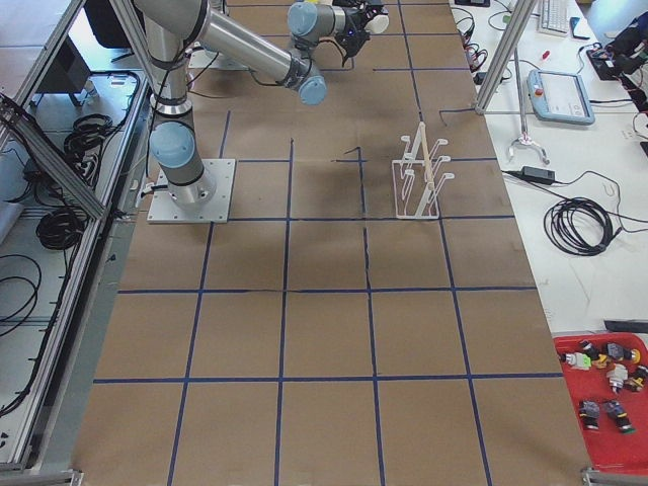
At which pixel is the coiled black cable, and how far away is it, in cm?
(578, 226), 123.6 cm
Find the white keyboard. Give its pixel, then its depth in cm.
(555, 20), 176.5 cm
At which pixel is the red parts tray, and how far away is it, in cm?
(605, 374), 100.0 cm
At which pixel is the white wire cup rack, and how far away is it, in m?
(417, 185), 1.232 m
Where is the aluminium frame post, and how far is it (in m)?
(519, 19), 1.096 m
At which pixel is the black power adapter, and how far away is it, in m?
(543, 175), 1.331 m
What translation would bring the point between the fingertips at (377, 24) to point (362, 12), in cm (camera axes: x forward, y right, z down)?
-8.9, -5.3, 1.6
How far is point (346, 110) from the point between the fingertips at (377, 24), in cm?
32.9
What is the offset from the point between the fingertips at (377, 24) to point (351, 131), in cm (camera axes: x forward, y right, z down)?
22.0, -6.1, 26.4
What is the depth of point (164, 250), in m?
1.127
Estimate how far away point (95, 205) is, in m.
1.946
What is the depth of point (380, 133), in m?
1.358
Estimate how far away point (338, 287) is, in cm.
106.4
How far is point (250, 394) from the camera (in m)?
0.928
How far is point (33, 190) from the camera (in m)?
2.042
